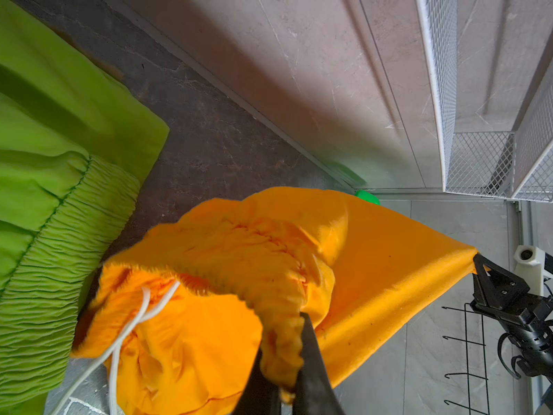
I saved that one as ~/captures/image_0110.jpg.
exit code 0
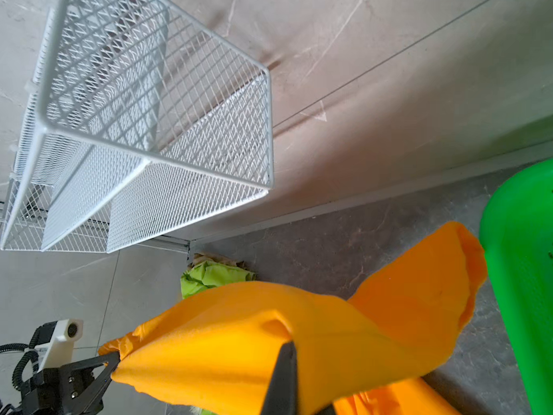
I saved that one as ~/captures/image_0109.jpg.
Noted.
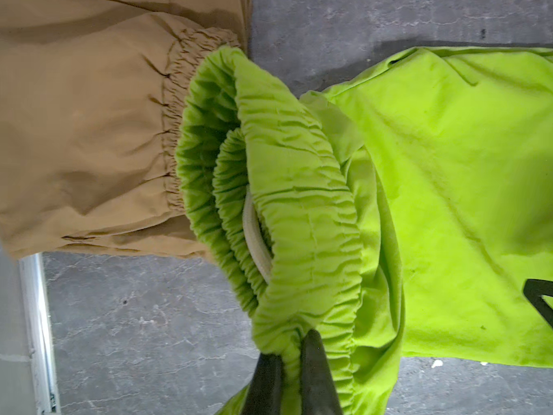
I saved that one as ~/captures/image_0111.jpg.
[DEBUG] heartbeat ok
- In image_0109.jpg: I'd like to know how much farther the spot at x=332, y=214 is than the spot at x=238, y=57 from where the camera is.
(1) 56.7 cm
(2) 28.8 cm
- (2)
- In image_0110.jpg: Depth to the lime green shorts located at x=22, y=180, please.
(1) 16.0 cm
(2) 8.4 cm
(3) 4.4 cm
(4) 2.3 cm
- (1)
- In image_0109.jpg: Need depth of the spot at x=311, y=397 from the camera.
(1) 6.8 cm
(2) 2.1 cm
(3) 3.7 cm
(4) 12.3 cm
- (1)
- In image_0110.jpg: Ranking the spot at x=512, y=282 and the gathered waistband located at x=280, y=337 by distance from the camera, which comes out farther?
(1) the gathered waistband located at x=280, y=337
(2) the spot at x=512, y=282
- (2)
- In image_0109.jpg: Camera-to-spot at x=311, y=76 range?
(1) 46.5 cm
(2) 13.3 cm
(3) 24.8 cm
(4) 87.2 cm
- (3)
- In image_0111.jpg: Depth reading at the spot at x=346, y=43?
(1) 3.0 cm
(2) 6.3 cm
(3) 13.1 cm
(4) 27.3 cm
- (4)
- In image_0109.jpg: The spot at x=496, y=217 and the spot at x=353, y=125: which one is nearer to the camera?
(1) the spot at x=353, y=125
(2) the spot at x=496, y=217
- (2)
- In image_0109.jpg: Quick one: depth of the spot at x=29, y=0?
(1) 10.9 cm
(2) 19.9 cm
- (2)
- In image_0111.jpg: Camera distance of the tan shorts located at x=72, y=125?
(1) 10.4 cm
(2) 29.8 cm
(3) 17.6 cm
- (2)
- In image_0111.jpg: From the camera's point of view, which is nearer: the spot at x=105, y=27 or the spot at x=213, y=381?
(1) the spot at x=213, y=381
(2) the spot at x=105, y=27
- (2)
